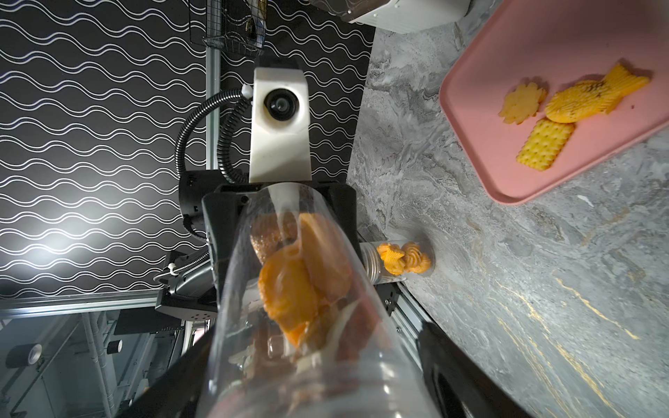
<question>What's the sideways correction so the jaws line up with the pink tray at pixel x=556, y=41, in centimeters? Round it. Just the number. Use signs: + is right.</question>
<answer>24</answer>
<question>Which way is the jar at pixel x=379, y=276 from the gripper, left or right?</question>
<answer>right</answer>
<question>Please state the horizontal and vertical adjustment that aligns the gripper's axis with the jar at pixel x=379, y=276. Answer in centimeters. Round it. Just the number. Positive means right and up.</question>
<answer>(8, -17)</answer>
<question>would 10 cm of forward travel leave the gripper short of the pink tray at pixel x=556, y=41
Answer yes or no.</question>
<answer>Yes.</answer>
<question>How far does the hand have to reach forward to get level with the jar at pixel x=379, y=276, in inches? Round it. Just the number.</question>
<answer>9</answer>
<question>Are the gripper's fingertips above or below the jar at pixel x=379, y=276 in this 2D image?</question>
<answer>Below.</answer>
